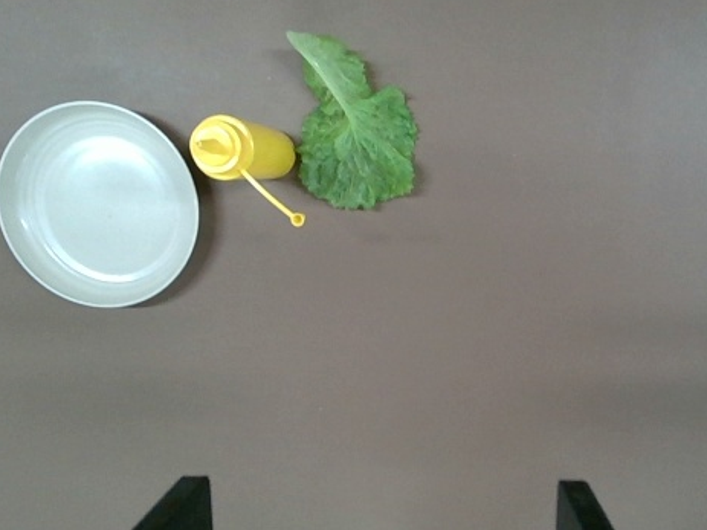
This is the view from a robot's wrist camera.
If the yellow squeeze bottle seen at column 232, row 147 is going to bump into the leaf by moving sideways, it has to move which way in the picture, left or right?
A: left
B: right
B
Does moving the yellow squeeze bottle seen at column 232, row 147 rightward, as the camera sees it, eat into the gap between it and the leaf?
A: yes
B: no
A
